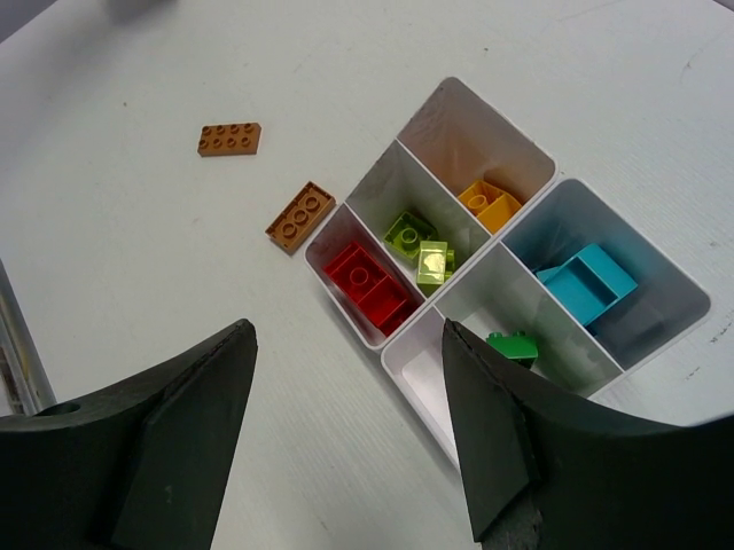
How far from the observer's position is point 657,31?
401mm

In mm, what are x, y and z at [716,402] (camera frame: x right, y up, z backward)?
(240, -83, -305)

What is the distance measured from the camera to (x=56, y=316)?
17.65 inches

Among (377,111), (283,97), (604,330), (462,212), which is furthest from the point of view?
(283,97)

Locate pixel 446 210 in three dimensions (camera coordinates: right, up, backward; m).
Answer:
(0.053, 0.047, -0.299)

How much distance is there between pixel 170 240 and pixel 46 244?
155 millimetres

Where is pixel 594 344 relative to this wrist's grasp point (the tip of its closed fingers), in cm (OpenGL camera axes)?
(12.2, -1.5, -7.8)

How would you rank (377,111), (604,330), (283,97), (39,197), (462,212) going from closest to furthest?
(462,212) < (604,330) < (377,111) < (283,97) < (39,197)

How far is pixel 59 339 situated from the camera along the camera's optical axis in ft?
1.440

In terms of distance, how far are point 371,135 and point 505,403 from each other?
15.22 inches

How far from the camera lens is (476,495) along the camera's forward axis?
0.107 metres

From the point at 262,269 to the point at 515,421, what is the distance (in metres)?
0.359

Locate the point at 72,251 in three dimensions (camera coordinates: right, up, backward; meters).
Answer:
(-0.311, 0.032, -0.470)

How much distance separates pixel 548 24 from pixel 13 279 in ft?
1.998

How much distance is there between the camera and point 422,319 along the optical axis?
0.283m

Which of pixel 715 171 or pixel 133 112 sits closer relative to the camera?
pixel 715 171

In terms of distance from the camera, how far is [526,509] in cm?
7.3

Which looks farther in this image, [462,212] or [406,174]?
[406,174]

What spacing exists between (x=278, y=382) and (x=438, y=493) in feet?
0.504

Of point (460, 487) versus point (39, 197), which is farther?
point (39, 197)

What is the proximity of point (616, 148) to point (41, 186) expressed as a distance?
60.0 cm

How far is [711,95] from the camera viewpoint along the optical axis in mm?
372

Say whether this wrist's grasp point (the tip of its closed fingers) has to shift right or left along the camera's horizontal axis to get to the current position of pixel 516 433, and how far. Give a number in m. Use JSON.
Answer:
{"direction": "right", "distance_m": 0.032}

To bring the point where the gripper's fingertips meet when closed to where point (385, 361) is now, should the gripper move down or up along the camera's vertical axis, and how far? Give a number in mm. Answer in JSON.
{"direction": "down", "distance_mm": 36}

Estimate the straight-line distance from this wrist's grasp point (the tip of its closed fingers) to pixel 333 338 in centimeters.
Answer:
23.3

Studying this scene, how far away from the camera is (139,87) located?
0.525m

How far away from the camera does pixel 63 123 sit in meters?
0.536
